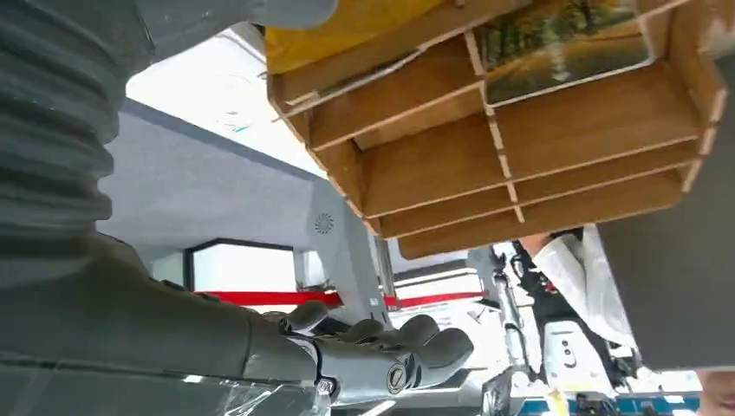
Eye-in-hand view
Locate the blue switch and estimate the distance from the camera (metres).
I don't see any blue switch in this image.
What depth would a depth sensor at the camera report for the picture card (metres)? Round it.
about 0.15 metres
